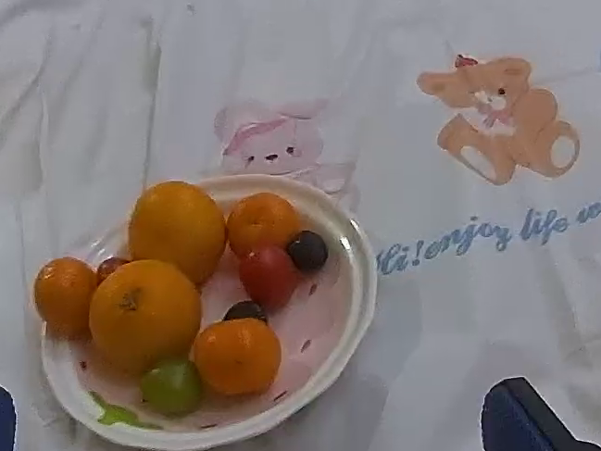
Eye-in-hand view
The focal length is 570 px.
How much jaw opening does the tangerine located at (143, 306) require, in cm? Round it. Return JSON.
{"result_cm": 6}
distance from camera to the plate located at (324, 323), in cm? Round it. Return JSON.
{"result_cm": 31}
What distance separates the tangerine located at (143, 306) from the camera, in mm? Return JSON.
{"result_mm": 288}
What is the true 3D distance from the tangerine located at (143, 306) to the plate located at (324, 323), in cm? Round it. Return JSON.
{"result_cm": 10}
